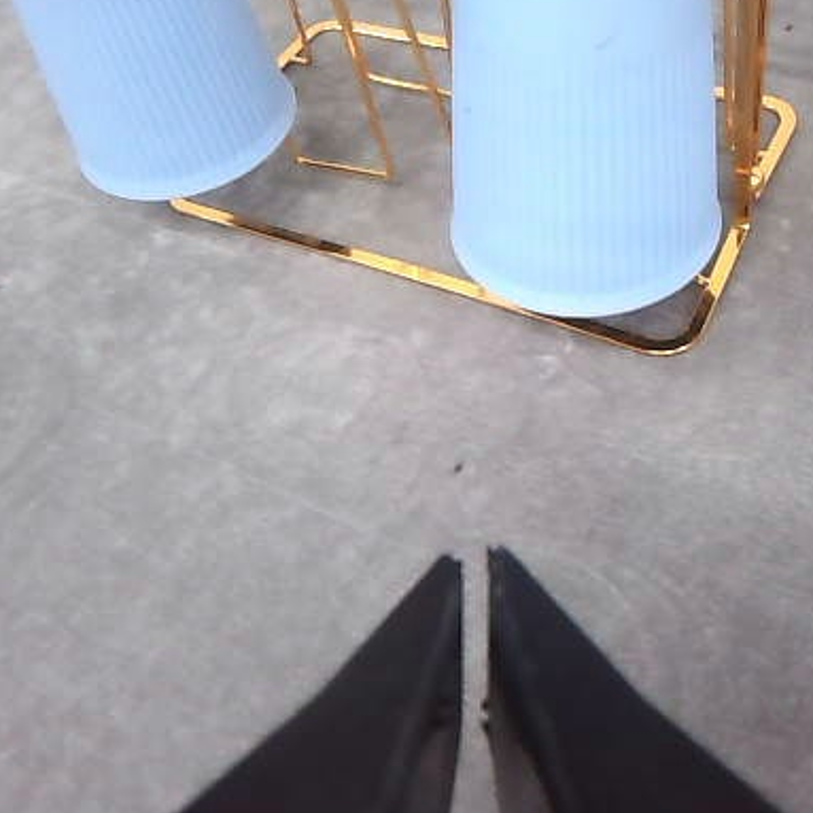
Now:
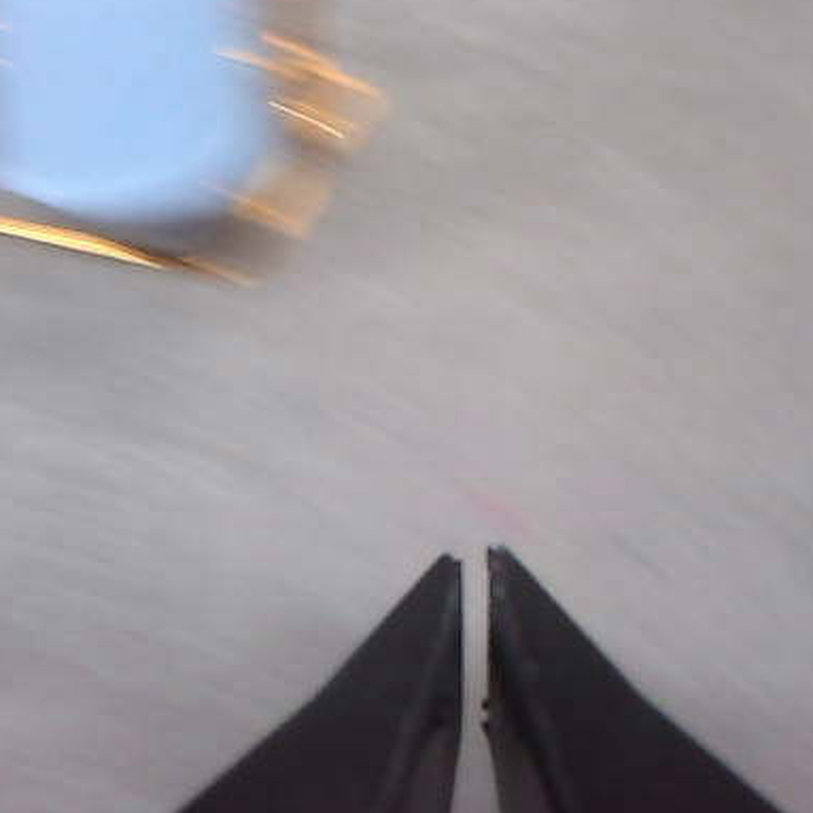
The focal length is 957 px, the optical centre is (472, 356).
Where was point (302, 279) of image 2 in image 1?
[726, 352]
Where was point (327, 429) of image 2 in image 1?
[769, 542]
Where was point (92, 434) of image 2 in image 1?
[534, 522]
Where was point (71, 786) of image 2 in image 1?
out of view
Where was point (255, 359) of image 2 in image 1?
[685, 449]
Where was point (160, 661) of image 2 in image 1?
hidden
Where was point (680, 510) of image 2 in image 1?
out of view
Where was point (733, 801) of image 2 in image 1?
on the gripper
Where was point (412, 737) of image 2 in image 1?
on the gripper
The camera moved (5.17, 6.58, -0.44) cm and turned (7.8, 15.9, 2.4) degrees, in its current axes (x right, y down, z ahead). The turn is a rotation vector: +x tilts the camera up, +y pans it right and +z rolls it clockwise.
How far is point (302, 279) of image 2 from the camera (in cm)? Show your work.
In image 1: (726, 352)
Lens distortion: small
Without the rotation = (726, 352) rotated by (-7.8, -15.9, -2.4) degrees = (458, 477)
Disparity in y = 477 - 279 = 198 px
Pixels from centre = 477 - 356 = 121 px
Depth = (focal length * move down - pixels from centre * move ahead) / disparity = (957 * 6.58 - 121 * (-0.44)) / 198 = (6297.06 - (-53.24)) / 198 = 6350.3 / 198 = 32.1 cm
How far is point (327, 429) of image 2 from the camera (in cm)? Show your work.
In image 1: (769, 542)
Lens distortion: small
Without the rotation = (769, 542) rotated by (-7.8, -15.9, -2.4) degrees = (509, 663)
Disparity in y = 663 - 429 = 234 px
Pixels from centre = 663 - 356 = 307 px
Depth = (focal length * move down - pixels from centre * move ahead) / disparity = (957 * 6.58 - 307 * (-0.44)) / 234 = (6297.06 - (-135.08)) / 234 = 6432.14 / 234 = 27.5 cm
